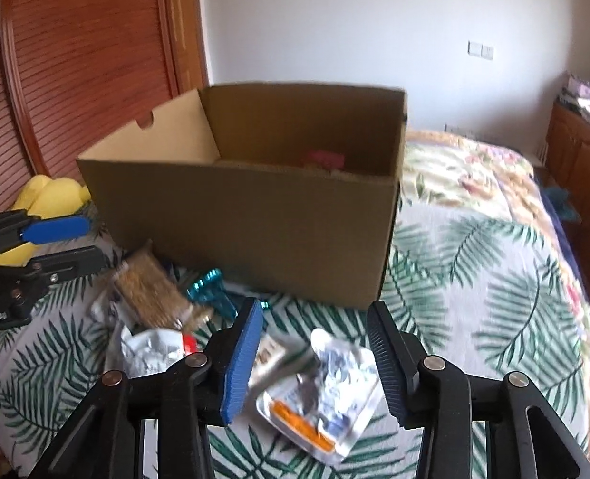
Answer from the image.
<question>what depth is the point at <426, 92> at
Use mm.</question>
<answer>1574</answer>
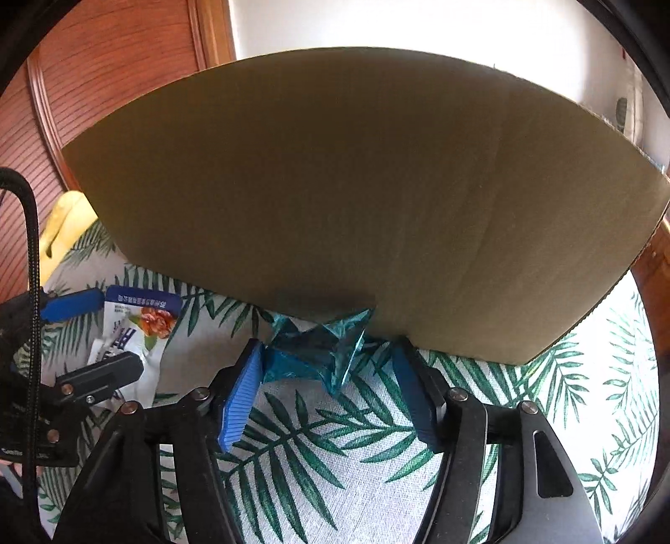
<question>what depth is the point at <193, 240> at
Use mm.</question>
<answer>108</answer>
